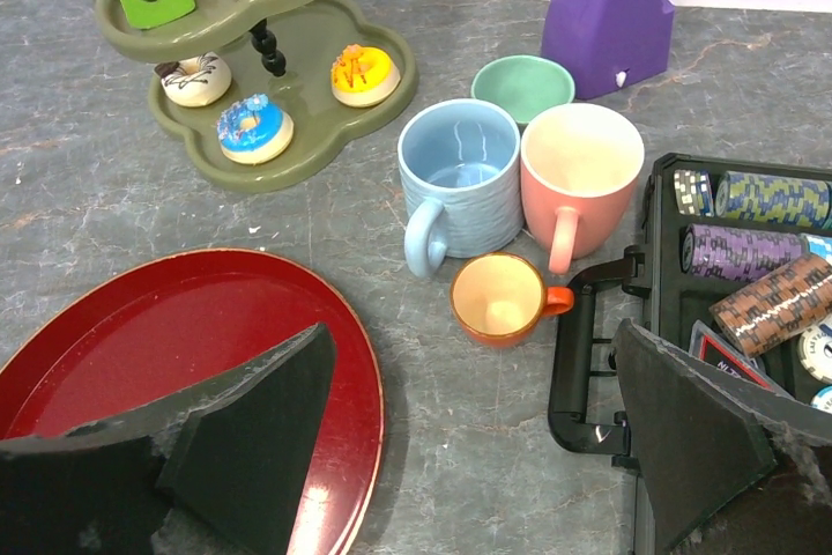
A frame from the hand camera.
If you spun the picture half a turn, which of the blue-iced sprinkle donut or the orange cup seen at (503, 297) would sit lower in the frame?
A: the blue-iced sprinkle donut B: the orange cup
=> A
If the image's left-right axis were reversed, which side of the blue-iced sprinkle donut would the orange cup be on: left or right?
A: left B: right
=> A
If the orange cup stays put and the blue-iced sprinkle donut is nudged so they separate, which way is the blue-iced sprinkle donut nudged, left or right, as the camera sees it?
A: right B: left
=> B
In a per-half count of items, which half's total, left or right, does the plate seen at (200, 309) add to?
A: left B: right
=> A
